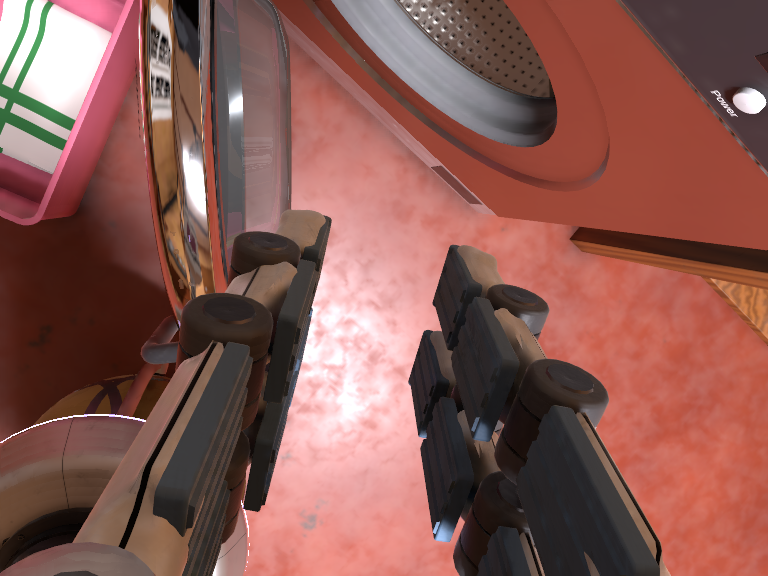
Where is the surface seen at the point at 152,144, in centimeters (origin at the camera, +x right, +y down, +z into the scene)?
(-14.3, -8.9, 35.0)

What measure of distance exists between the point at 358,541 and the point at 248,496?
44.69 inches

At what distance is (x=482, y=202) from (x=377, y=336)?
1.055 feet

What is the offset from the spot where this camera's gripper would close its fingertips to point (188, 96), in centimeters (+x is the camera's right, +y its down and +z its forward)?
(-11.4, -12.8, 19.1)

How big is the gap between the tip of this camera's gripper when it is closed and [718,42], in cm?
26.0

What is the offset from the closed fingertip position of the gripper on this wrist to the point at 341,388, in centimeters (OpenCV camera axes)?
(-7.9, 18.0, 93.8)

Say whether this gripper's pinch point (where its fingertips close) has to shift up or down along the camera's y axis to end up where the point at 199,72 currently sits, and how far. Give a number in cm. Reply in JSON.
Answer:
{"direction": "up", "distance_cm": 14.2}

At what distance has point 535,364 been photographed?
0.338ft

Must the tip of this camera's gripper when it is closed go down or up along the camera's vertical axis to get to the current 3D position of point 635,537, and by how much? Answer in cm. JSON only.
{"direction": "down", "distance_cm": 1.8}

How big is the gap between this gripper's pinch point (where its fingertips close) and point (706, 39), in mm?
261

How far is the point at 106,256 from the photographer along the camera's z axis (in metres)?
0.970

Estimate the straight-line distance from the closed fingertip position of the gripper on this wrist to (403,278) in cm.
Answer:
92.5

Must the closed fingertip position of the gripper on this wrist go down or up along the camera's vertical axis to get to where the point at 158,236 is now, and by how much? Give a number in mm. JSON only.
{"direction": "up", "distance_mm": 48}

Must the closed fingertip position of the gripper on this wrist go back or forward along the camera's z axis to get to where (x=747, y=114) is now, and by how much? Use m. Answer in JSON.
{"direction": "forward", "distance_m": 0.167}

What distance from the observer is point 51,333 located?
0.975m

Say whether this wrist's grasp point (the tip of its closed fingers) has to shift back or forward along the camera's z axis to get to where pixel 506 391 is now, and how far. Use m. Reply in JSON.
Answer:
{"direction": "back", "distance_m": 0.042}

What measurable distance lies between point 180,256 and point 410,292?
0.725 m

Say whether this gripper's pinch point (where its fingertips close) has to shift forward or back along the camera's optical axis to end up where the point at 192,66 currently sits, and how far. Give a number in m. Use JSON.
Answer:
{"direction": "forward", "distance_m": 0.189}

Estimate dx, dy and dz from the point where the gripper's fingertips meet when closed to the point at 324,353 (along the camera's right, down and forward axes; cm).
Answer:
(-10.9, 11.1, 92.0)

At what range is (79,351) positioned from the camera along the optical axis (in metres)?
0.989
